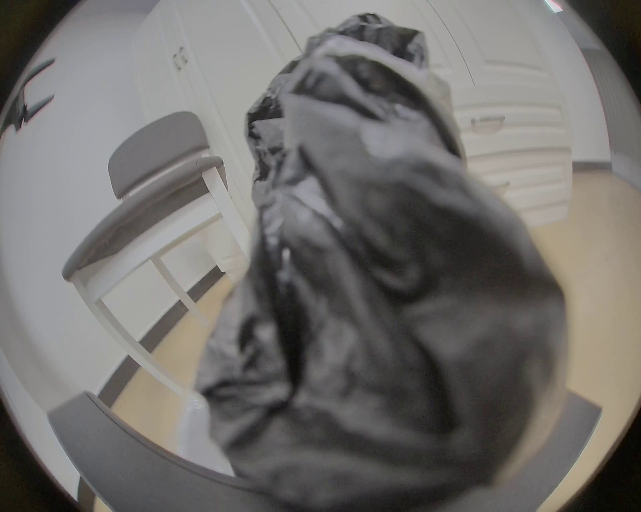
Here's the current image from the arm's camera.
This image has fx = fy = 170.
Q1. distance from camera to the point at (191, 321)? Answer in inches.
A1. 27.8

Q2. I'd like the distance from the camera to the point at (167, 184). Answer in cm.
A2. 18.5

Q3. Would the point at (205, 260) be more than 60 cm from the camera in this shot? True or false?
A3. True

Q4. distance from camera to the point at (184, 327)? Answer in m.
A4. 0.687

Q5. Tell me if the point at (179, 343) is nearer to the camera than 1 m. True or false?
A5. True

